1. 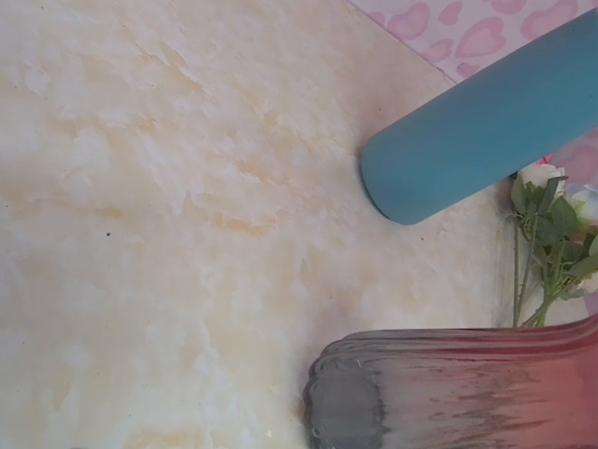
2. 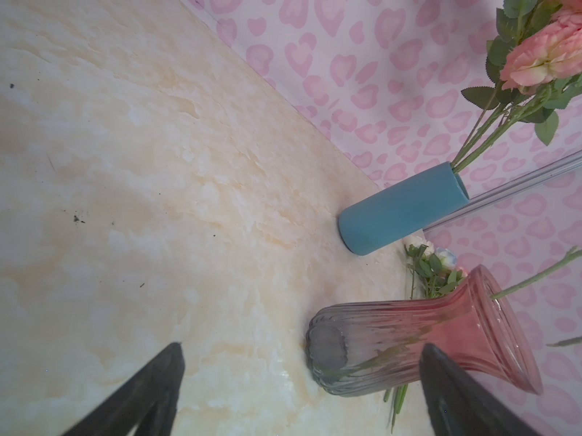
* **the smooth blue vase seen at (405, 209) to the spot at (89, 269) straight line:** 413 mm
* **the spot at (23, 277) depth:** 180 mm
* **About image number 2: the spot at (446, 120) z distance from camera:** 620 mm
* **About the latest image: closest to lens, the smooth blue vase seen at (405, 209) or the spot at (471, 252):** the smooth blue vase seen at (405, 209)
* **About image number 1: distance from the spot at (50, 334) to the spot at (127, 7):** 244 mm
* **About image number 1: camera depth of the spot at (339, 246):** 399 mm
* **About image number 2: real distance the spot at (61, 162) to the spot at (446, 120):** 750 mm
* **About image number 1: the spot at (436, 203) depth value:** 427 mm
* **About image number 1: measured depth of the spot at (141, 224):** 277 mm
